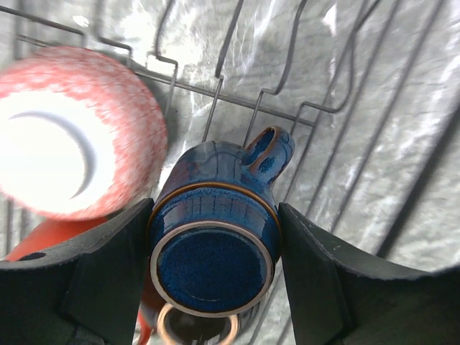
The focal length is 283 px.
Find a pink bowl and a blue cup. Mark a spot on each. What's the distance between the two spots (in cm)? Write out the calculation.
Pink bowl: at (65, 136), depth ≈ 14.1 cm
Blue cup: at (215, 216), depth ≈ 10.6 cm
Offset across the image ≈ 8.5 cm
Depth offset = 14.1 - 10.6 = 3.5 cm
Straight-line distance = sqrt(offset across the image^2 + depth offset^2) = sqrt(8.5^2 + 3.5^2) = 9.2 cm
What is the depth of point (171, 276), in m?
0.114
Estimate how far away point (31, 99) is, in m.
0.141
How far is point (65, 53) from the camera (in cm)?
16.2
